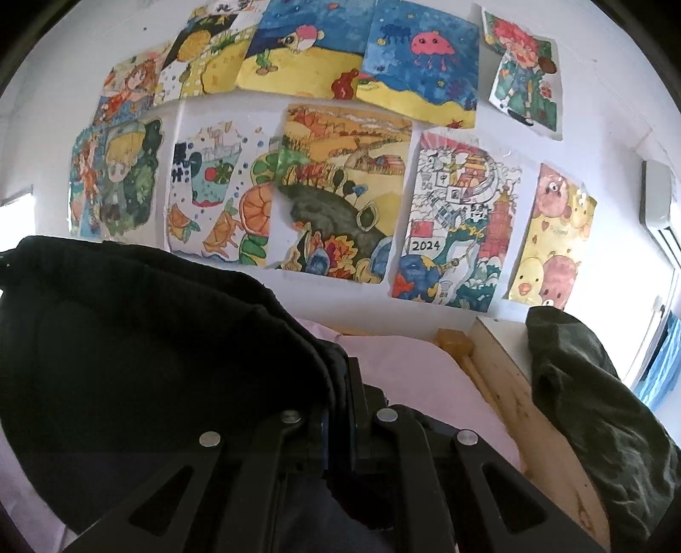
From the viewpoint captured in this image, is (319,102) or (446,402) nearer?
(446,402)

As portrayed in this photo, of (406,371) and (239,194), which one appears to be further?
(239,194)

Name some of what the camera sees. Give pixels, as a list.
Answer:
- dark green garment (596,404)

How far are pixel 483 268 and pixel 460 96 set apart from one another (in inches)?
15.51

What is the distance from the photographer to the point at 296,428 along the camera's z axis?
0.073m

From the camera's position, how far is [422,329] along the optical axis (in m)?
0.595

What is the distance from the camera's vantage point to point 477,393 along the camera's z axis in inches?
13.90

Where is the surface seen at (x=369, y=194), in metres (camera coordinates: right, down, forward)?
(0.066, -0.200, 0.485)

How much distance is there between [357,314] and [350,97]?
0.470 metres

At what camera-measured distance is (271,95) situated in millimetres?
410

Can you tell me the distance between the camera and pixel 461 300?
567 millimetres

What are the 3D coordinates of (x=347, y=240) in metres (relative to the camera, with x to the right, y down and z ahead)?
(0.024, -0.115, 0.529)

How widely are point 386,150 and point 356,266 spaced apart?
9.85 inches

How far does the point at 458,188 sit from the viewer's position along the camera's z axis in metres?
0.473

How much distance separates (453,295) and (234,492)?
59.9cm

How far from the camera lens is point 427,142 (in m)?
0.440

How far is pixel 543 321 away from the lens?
0.381m

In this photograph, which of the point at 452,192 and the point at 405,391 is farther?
the point at 452,192
